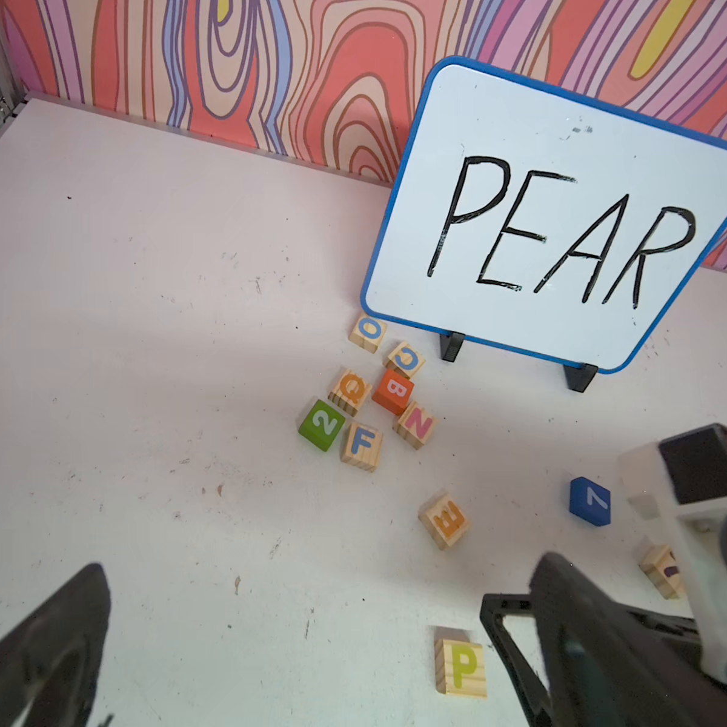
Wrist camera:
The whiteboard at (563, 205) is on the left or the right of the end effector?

right

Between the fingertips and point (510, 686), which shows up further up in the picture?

the fingertips

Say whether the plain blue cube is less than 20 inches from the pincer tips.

yes

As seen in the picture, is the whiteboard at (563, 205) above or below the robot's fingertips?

above

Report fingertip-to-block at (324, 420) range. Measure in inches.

10.0

